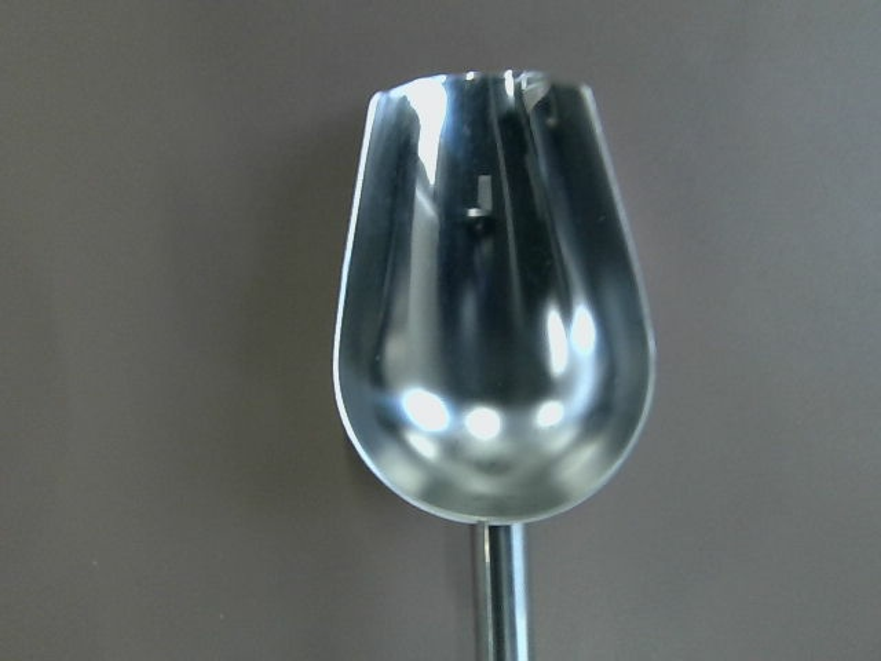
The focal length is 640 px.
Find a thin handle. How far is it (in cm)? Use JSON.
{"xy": [500, 544], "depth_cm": 24.3}
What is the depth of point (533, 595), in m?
0.256
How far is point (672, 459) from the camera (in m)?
0.245
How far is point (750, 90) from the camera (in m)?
0.225
